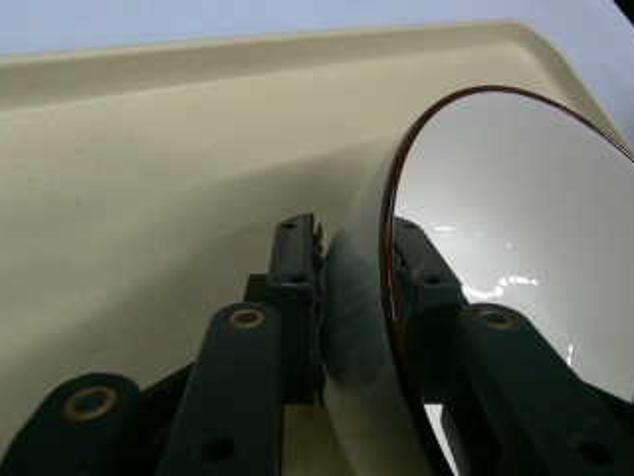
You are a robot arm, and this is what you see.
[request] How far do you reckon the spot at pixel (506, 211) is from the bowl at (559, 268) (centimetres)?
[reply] Around 3.2 cm
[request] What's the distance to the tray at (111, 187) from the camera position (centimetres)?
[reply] Around 11.7 cm
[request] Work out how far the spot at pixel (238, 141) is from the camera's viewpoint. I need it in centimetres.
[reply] Around 14.4 cm
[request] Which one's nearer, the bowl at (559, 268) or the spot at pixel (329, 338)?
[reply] The spot at pixel (329, 338)
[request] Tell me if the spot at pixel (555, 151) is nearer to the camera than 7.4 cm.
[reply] No
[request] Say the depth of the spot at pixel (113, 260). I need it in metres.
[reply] Around 0.109 m
